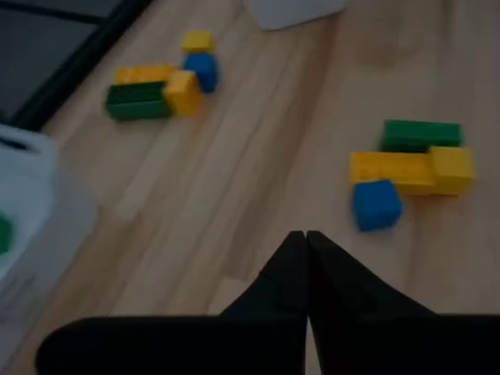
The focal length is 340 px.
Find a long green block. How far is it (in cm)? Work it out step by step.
Location: (410, 135)
Edges: (383, 135), (461, 135)
Size in pixels = 461 - 383 = 78 px
Actual size ≈ 6.5 cm
Distance from the camera = focal length * actual size / size in pixels = 340 * 6.5 / 78 = 28.3 cm
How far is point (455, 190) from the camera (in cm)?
27.6
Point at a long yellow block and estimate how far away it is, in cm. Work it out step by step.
Location: (405, 168)
Edges: (350, 171), (433, 174)
Size in pixels = sqrt((433 - 350)^2 + (174 - 171)^2) = 83 px
Actual size ≈ 6.8 cm
Distance from the camera = focal length * actual size / size in pixels = 340 * 6.8 / 83 = 27.9 cm
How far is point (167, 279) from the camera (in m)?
0.267
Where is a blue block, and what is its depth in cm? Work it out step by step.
Location: (377, 203)
Edges: (353, 208), (402, 202)
Size in pixels = sqrt((402 - 353)^2 + (208 - 202)^2) = 49 px
Actual size ≈ 3.6 cm
Distance from the camera = focal length * actual size / size in pixels = 340 * 3.6 / 49 = 25.0 cm
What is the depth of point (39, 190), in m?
0.310
